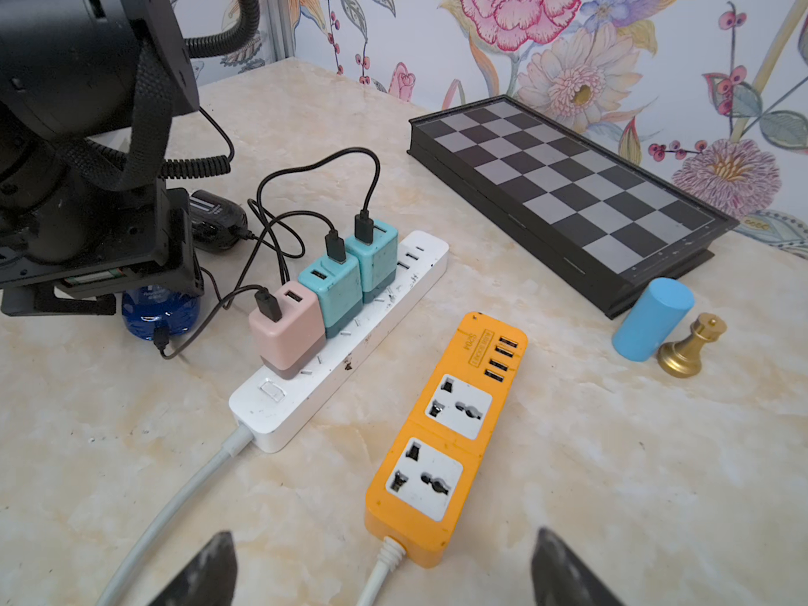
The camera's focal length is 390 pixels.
- what depth is the white power strip located at (274, 404) at
Use cm. Digits only.
= 25.1
- Determine whether the orange plastic power strip located at (417, 492) is narrower than 2 centimeters.
= no
- Distance from the white power strip located at (274, 404) to the orange plastic power strip located at (417, 492), in cm? Digits only.
= 10.4
- How long is the orange plastic power strip located at (417, 492) in actual size, in cm? Digits only.
= 16.0
